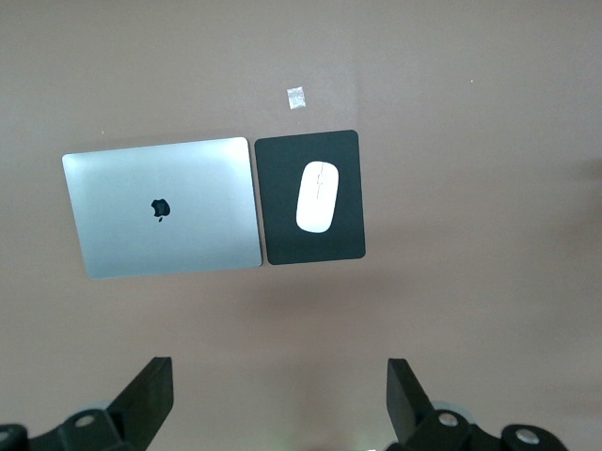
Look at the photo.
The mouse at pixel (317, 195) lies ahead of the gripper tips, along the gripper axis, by 43.0 centimetres.
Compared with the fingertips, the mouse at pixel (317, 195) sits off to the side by 3.1 centimetres right.
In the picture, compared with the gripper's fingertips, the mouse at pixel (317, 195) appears higher.
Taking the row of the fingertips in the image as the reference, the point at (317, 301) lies above it.
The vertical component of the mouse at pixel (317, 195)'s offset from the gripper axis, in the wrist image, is 7.9 centimetres up.
